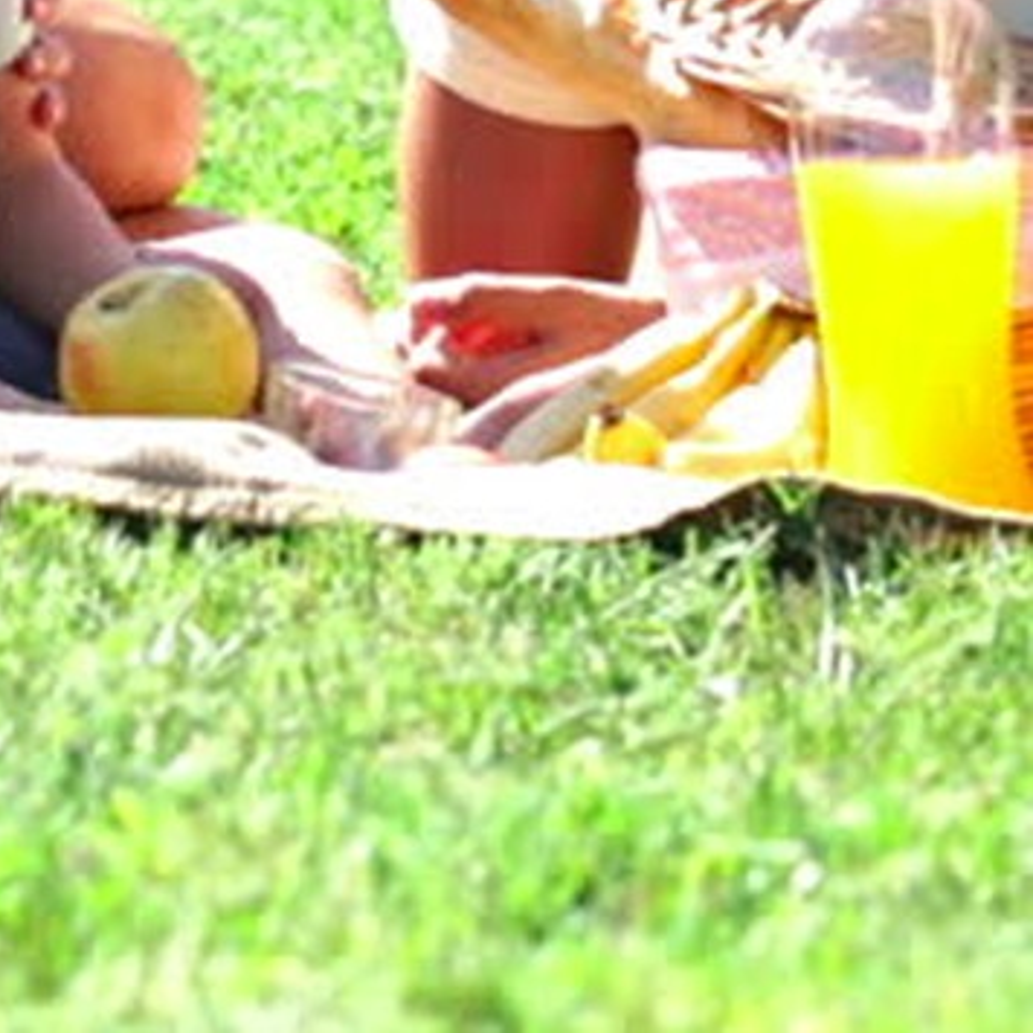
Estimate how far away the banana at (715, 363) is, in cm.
897.7
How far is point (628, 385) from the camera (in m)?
9.016
